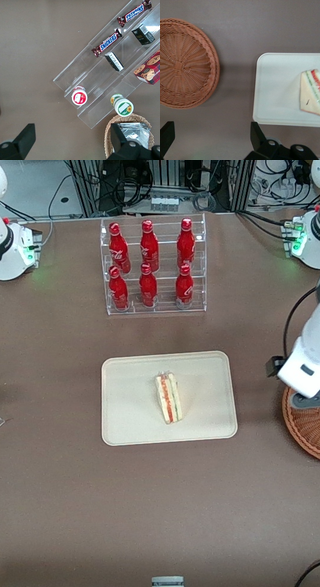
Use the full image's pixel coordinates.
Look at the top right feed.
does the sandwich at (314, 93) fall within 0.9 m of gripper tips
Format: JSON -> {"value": true}
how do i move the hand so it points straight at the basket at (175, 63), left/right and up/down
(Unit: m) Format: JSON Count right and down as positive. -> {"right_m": -0.154, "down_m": -0.068}
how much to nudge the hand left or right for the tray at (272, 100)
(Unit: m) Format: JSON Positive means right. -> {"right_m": 0.192}
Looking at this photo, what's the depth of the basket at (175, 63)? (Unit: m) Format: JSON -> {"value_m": 0.453}
